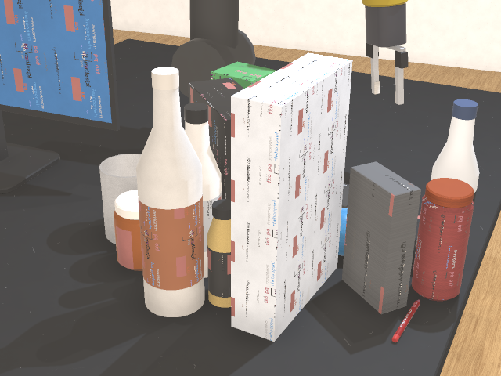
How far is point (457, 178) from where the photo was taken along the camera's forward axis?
0.938m

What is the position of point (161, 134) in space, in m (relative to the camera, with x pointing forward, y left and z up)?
(0.814, 0.099, 0.060)

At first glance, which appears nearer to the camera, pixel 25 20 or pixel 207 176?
pixel 207 176

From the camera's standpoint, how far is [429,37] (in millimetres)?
4110

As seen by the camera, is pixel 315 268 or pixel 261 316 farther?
pixel 315 268

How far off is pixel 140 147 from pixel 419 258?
635 millimetres

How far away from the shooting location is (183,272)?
87.4 cm

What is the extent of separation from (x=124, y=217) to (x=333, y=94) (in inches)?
12.52

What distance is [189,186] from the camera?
83.0cm

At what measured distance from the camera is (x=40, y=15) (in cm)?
110.7

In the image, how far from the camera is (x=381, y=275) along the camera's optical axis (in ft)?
2.919

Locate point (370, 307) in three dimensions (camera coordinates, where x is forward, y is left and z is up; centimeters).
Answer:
(92.2, -15.1, -15.0)

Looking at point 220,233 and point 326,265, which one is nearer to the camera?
point 220,233

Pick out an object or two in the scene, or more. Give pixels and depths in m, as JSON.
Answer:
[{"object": "box", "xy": [286, 189], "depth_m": 0.788}]

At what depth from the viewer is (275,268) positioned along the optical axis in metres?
0.813

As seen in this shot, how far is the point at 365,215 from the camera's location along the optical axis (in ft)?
2.935

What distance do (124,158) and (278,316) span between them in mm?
366

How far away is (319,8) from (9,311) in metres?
3.634
